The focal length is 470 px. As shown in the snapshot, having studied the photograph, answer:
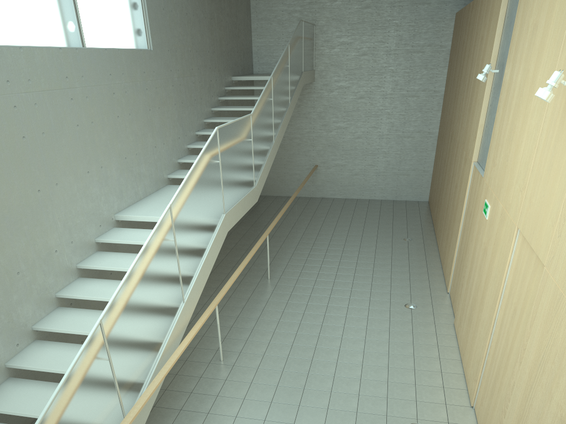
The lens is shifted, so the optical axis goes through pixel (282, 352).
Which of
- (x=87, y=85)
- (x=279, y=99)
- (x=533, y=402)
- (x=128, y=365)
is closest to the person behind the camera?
(x=533, y=402)

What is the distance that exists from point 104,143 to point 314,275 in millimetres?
3995

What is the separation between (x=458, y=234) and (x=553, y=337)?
4.58 meters

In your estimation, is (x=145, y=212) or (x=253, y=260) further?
(x=253, y=260)

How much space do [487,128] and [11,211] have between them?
18.9 ft

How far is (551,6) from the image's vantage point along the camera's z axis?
3.75 m

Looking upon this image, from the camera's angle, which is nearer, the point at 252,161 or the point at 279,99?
the point at 252,161

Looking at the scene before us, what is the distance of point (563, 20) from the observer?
3.45m

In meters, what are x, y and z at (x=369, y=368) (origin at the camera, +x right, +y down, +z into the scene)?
(1.09, 0.20, 5.91)

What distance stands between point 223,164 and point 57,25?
2169 millimetres

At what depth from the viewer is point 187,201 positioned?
15.9ft

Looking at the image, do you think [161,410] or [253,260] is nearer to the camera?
[161,410]

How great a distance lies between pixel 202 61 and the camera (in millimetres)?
8686

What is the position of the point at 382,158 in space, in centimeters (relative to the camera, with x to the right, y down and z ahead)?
(259, -507, 1227)

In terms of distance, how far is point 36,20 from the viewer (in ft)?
15.4

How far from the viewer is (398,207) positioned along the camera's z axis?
12.2m

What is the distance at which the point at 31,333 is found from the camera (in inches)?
196

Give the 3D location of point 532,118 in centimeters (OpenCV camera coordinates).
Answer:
(212, -199, 399)

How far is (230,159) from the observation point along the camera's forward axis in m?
6.06

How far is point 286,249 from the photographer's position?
9.60m

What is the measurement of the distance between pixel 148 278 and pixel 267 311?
3.25m

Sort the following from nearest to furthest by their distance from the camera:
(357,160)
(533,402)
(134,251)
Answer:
1. (533,402)
2. (134,251)
3. (357,160)

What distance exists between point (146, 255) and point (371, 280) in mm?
4962
